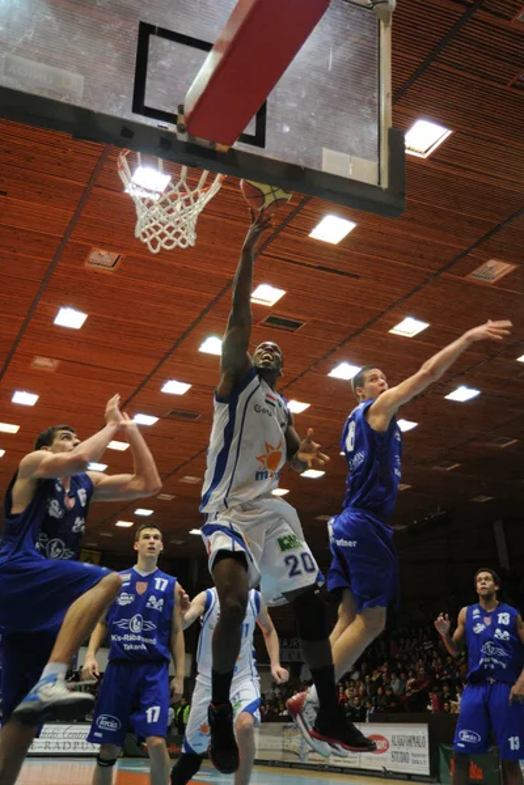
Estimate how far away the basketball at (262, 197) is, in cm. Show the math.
Endpoints: (239, 186), (291, 198)
Actual size ≈ 29.8 cm
Size in pixels = √((291 − 239)² + (198 − 186)²) = 53 px
Focal length ≈ 850 px
Distance = focal length × actual size / size in pixels = 850 × 29.8 / 53 = 477.9 cm
